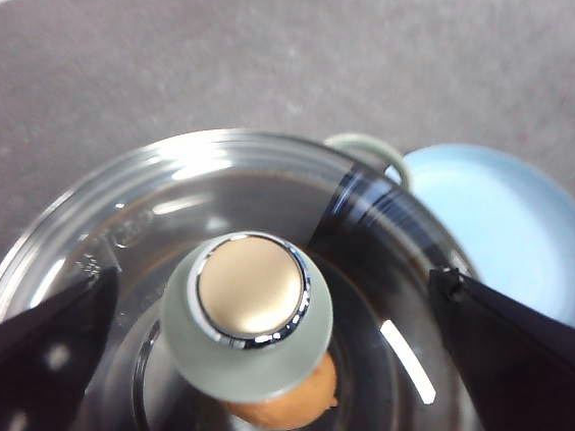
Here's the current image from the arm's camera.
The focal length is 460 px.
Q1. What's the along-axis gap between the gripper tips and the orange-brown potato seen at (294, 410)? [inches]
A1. 3.1 in.

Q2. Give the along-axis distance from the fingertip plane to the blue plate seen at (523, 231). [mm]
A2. 269 mm.

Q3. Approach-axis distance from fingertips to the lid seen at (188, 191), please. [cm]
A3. 14.9 cm.

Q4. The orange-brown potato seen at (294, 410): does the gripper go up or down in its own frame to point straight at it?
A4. Down.

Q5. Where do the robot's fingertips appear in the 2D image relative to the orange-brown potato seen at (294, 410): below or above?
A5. Above.

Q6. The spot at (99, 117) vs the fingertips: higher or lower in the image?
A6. Higher.

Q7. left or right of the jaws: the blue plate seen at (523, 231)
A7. Right.

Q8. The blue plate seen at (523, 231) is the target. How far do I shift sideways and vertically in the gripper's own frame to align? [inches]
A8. Right by 8.9 in and down by 4.5 in.

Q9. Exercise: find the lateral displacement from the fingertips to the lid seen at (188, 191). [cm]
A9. Left by 5.4 cm.

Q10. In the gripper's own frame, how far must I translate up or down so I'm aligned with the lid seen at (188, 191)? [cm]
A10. Down by 3.0 cm.

